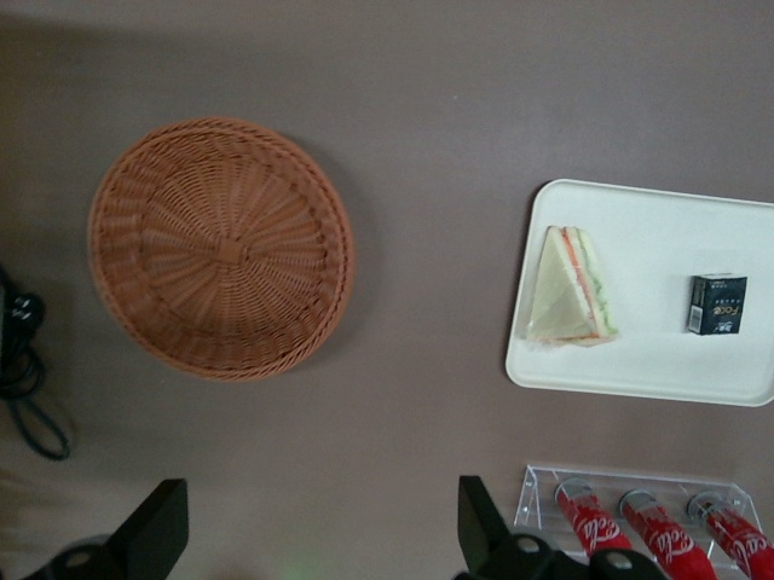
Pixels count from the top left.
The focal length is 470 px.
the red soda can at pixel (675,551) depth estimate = 560 mm.
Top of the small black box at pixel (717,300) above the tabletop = 30 mm.
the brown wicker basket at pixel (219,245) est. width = 288 mm.
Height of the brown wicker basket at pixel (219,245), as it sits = 59 mm.
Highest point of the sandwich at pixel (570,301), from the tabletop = 69 mm.
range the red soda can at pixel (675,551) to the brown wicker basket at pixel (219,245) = 656 mm.
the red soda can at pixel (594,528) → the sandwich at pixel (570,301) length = 280 mm.
